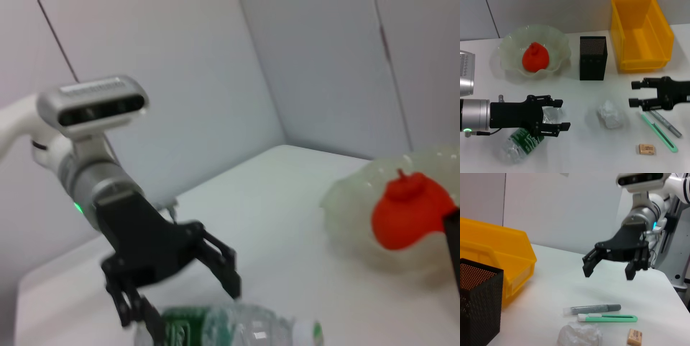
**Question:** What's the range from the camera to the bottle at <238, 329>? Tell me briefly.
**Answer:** It's 380 millimetres away.

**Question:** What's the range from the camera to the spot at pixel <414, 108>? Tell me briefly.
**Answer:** It's 585 millimetres away.

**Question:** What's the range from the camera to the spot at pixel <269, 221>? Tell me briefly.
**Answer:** It's 657 millimetres away.

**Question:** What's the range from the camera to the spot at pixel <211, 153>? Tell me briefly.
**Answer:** It's 947 millimetres away.

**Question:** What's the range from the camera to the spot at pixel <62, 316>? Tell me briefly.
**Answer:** It's 616 millimetres away.

